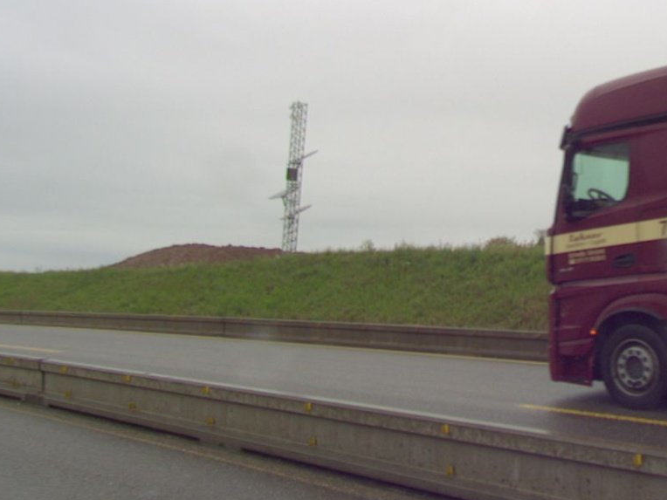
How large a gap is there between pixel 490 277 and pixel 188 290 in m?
16.4

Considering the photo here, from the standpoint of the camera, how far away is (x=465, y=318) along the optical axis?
24.5 meters

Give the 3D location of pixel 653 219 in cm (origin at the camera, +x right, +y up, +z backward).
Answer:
(332, 31, -867)

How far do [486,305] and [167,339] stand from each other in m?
8.58

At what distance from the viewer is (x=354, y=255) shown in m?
35.0

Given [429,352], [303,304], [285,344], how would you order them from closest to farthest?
[429,352] < [285,344] < [303,304]

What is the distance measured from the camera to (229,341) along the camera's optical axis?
21673mm

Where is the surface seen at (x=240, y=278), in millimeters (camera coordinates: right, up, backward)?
(-3716, -1162, -37975)

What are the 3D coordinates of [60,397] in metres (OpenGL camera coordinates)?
(-2.94, -1.60, -10.53)

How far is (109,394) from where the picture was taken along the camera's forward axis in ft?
31.0

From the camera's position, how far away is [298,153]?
5491cm

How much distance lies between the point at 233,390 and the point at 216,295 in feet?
82.3

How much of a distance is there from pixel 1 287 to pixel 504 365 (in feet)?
151

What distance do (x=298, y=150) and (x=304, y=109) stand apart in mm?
2465

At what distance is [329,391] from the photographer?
37.0ft

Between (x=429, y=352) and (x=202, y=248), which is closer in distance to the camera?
(x=429, y=352)

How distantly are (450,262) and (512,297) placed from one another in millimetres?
5389

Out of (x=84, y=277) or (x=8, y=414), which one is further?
(x=84, y=277)

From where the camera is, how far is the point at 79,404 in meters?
10.00

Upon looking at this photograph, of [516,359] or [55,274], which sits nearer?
[516,359]

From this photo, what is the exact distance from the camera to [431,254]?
1233 inches

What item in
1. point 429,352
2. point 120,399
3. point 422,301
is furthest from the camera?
point 422,301

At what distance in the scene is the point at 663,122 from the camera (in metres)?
8.64
